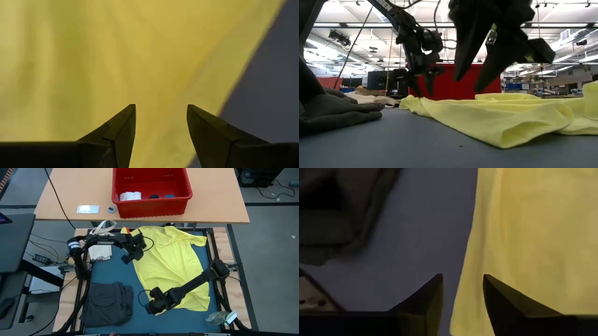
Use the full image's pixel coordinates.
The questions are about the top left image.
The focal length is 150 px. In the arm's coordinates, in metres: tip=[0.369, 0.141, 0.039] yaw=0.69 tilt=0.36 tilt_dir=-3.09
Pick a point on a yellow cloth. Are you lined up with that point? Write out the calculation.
Yellow cloth: pixel (70, 55)
Going straight down, the gripper lands at: (172, 100)
Offset right in the picture ~ -0.111 m
Offset up in the picture ~ 0.044 m
Picture right, in the arm's axes = (cos(yaw), sin(yaw)) = (cos(0.69), sin(0.69)) = (0.771, 0.637)
Picture up, in the arm's axes = (-sin(yaw), cos(yaw)) = (-0.637, 0.771)
Move = offset right * picture right + offset up * picture up = -0.111 * (0.771, 0.637) + 0.044 * (-0.637, 0.771) = (-0.114, -0.037) m
Target = tip + move = (0.369, 0.141) + (-0.114, -0.037) = (0.255, 0.104) m
Distance to move = sqrt((-0.114)**2 + (-0.037)**2) = 0.120 m
Lined up (within 0.02 m)? 0.120 >= 0.02, so no
